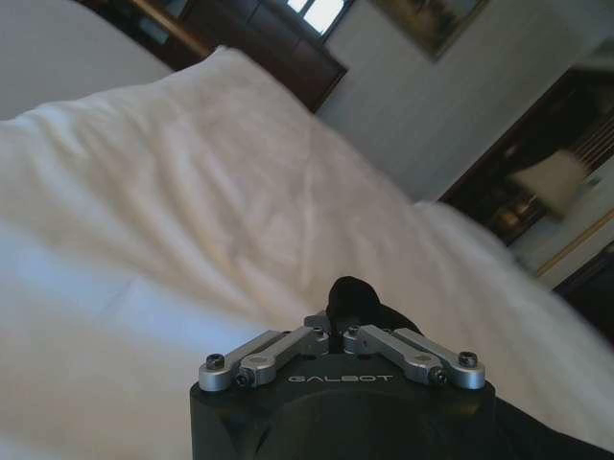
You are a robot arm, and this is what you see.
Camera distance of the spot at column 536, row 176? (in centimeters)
Seen from the camera, the spot at column 536, row 176 lies at a depth of 229.7 centimeters.
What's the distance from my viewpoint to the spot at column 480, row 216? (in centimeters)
From the viewpoint of this photo, the spot at column 480, row 216 is 353.5 centimeters away.
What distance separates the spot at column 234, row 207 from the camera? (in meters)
In camera coordinates, the spot at column 234, row 207 has a depth of 0.415 meters.
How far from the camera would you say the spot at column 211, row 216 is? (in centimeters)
The z-distance from the camera to the spot at column 211, row 216 is 36.3 centimeters.
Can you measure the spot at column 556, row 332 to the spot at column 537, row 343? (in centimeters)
The direct distance between the spot at column 556, row 332 and the spot at column 537, row 343 works out to 6.2 centimeters.
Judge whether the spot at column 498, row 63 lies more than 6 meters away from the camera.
No
